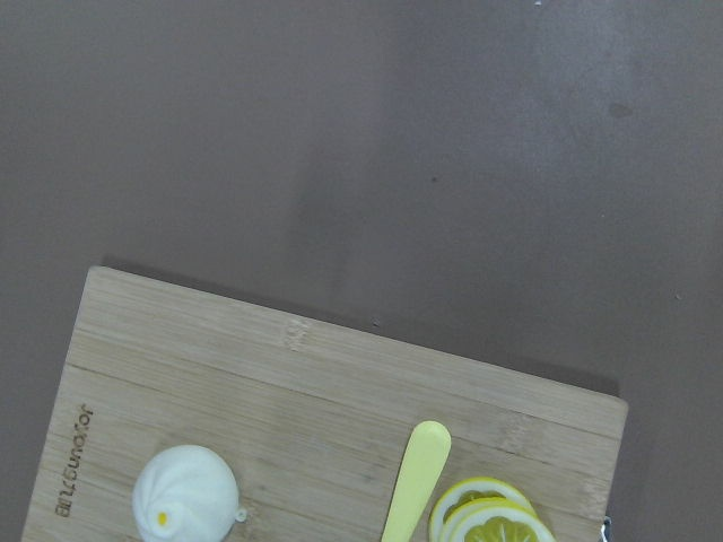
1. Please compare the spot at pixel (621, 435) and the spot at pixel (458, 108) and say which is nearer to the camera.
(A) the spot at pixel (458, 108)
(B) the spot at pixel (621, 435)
B
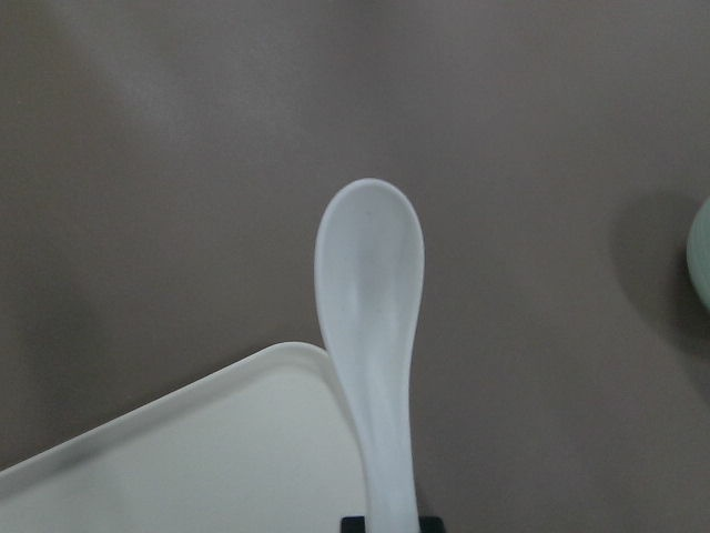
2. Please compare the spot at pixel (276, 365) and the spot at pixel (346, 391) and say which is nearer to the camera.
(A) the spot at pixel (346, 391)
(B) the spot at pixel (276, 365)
A
